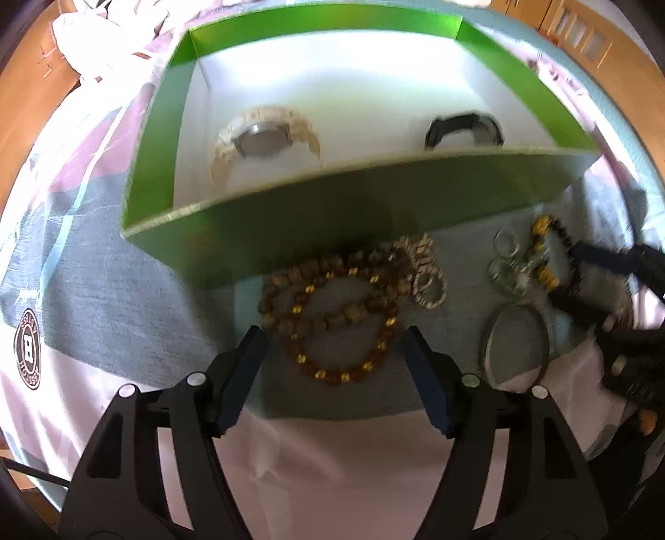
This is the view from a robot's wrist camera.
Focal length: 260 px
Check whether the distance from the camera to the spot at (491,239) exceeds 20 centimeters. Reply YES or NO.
NO
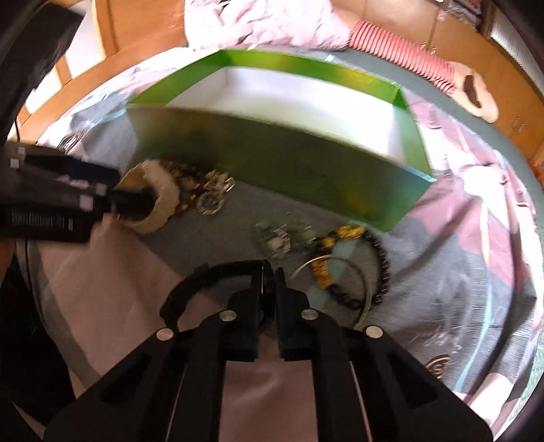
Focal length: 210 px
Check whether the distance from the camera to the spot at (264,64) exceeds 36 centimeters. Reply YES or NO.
NO
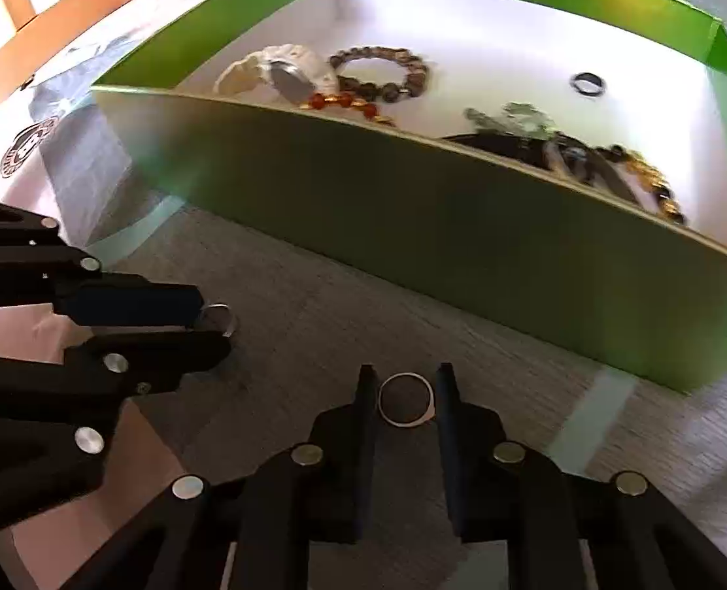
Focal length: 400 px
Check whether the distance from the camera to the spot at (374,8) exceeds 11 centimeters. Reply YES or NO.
YES
